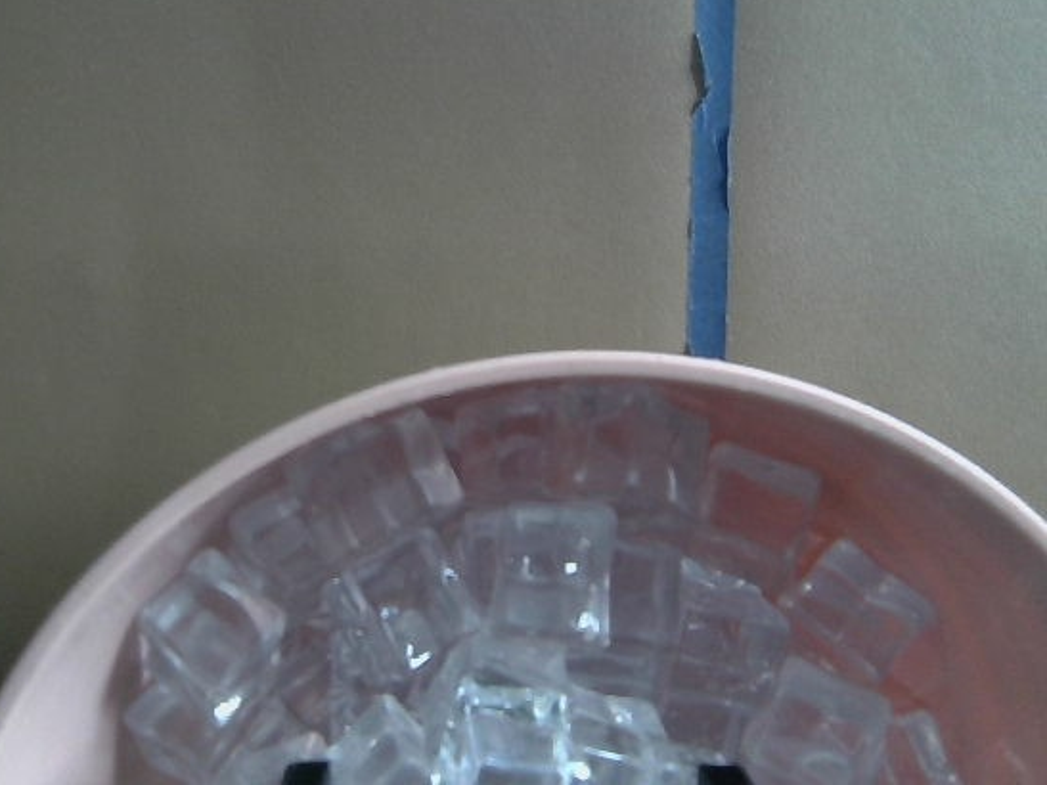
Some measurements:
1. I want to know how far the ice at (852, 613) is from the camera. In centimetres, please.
18.2 centimetres
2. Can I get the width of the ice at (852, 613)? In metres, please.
0.024 metres
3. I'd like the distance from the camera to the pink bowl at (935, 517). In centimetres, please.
15.4 centimetres
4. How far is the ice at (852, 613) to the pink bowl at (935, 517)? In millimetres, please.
38 millimetres
